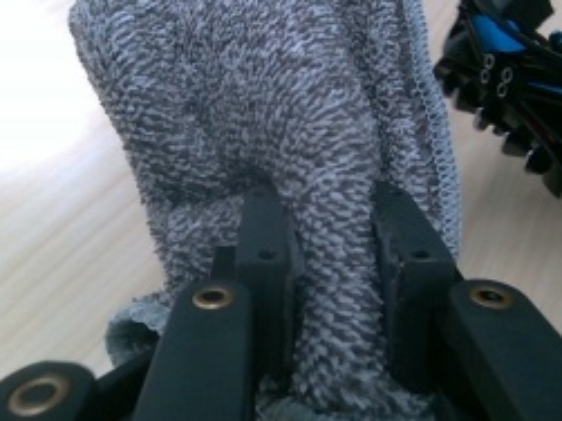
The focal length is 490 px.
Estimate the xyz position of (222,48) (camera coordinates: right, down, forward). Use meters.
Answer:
(-0.014, -0.039, 0.114)

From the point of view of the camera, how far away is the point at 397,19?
12.2 centimetres

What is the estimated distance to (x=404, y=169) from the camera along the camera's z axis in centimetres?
11.8

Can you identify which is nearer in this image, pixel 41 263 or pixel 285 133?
pixel 285 133

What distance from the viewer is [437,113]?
0.415ft

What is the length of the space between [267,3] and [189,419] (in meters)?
0.099

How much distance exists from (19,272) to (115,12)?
139 millimetres

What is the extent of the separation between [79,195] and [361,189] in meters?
0.172

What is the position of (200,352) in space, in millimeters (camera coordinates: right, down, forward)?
(-10, 18, 62)

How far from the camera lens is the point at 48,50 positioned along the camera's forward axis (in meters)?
0.287

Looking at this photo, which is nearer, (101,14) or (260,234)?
(260,234)

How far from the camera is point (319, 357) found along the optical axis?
86 millimetres

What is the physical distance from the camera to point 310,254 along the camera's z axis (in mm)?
92

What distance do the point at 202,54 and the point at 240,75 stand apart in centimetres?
1.1

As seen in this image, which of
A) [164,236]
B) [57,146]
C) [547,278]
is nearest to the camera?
[164,236]

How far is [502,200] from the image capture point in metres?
0.229

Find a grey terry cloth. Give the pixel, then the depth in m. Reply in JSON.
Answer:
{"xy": [285, 90], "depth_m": 0.106}

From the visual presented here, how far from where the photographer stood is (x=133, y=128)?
0.374 ft
